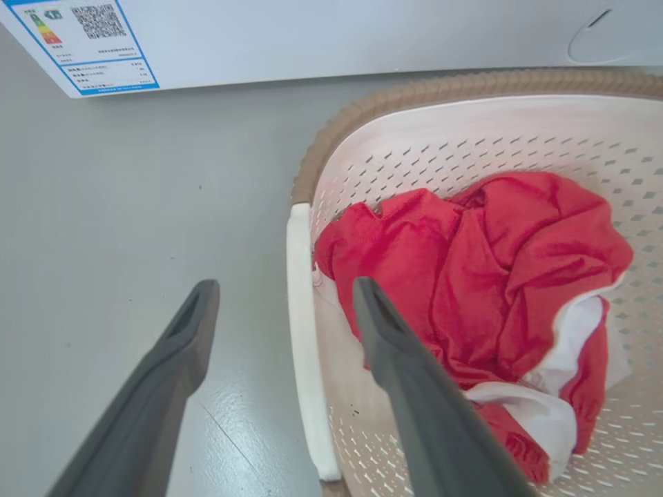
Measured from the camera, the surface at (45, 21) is 0.182 meters away.
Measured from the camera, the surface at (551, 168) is 0.257 meters away.
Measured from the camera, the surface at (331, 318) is 0.279 meters away.
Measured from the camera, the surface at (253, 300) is 0.285 meters away.
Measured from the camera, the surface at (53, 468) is 0.246 meters away.
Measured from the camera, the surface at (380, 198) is 0.273 meters away.
